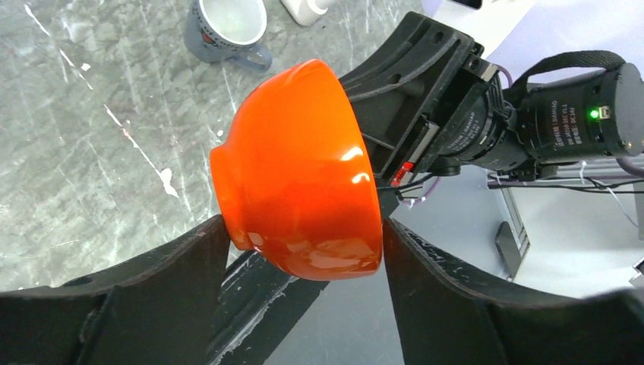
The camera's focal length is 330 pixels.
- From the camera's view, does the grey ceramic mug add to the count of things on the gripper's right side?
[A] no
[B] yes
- [A] no
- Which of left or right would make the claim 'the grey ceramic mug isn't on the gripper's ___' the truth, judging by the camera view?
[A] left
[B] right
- [B] right
